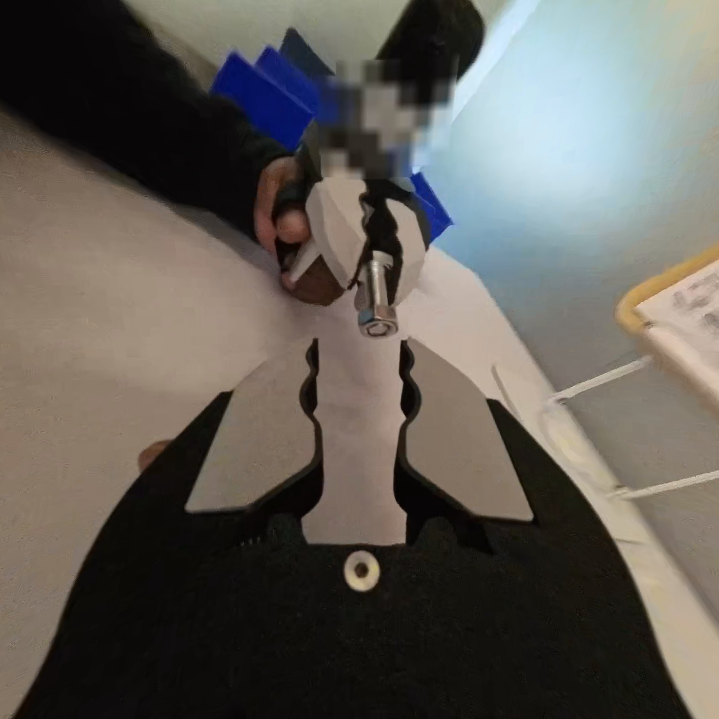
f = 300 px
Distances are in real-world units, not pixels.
Between point (407, 503) and point (2, 103), the distance is 14.5in.
Between point (549, 384) and point (302, 53), the distance is 42.4in.
Between point (37, 647) and point (248, 332), the distance is 6.5in.
In this image, the depth of point (407, 503) is roughly 2.9in.
The estimated depth of point (248, 332) from the camera is 8.5in.
The estimated depth of point (37, 647) from the camera is 3.6in.
